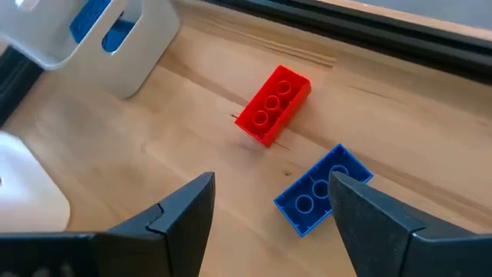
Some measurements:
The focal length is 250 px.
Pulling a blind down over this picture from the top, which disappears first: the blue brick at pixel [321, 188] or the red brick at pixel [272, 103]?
The red brick
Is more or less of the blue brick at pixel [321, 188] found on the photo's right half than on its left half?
More
